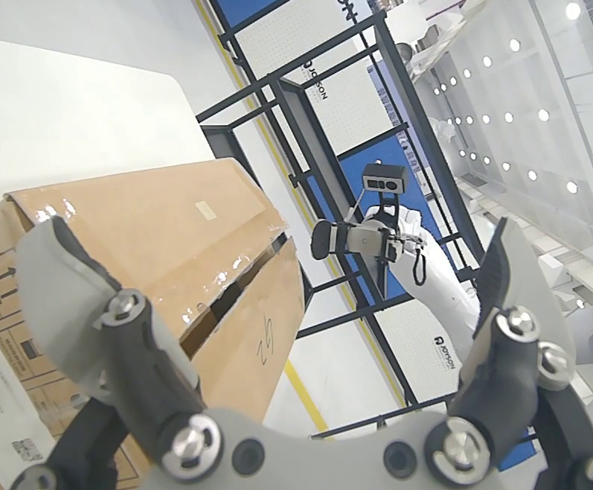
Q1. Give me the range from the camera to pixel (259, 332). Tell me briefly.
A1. I'd say 13.5in.

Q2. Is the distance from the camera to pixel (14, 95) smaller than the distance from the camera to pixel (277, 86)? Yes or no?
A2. yes

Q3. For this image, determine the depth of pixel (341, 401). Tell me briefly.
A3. Approximately 97.0in.

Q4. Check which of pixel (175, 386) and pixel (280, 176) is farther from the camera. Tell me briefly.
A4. Pixel (280, 176) is further.

